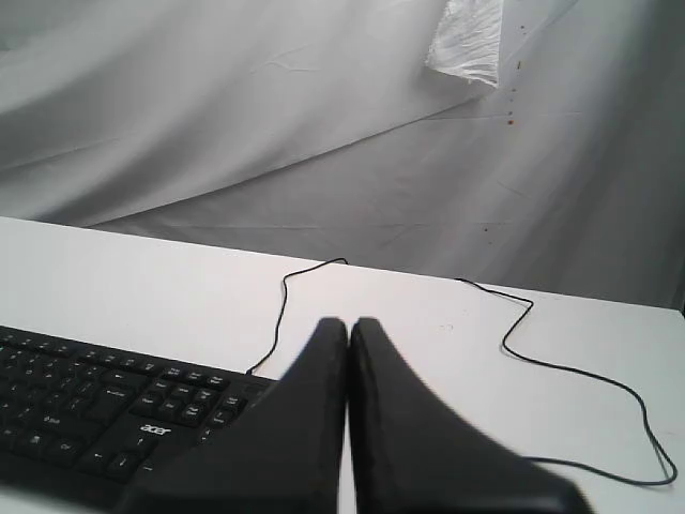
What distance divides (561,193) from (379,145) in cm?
42.2

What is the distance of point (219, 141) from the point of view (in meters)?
1.260

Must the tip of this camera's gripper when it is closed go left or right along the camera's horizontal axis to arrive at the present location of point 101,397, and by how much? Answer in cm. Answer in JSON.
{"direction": "left", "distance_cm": 18.7}

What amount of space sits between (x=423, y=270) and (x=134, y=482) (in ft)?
3.385

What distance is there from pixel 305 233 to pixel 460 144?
433 millimetres

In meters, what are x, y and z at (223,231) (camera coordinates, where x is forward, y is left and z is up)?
(1.350, 0.304, 0.009)

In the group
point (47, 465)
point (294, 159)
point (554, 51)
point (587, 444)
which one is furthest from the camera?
point (294, 159)

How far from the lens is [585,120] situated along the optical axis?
1130 mm

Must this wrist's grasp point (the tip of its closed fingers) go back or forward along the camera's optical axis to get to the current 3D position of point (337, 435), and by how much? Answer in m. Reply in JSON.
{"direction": "back", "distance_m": 0.049}

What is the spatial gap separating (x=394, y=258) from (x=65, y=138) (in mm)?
850

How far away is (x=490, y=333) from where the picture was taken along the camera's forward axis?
57.8 cm

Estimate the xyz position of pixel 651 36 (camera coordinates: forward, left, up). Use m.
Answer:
(1.055, -0.613, 0.393)

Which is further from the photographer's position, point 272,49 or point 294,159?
point 294,159

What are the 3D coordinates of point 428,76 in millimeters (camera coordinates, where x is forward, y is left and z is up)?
(1149, -188, 345)

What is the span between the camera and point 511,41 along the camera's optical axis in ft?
3.612

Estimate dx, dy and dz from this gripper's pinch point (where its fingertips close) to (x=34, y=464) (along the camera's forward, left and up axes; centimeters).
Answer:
(23.3, 20.6, -11.8)

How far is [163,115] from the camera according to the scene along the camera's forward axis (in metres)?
1.243

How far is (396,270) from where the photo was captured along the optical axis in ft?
4.345

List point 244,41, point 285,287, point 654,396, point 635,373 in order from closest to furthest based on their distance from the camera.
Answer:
1. point 654,396
2. point 635,373
3. point 285,287
4. point 244,41

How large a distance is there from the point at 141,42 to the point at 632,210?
1147 mm

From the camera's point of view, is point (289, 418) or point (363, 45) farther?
point (363, 45)

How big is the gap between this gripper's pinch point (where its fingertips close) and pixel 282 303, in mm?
506

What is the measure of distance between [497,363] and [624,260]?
0.851 meters

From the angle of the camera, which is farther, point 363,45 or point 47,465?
point 363,45

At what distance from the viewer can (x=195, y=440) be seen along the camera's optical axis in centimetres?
37.6

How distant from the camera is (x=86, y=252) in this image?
72.5 centimetres

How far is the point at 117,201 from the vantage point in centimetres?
134.9
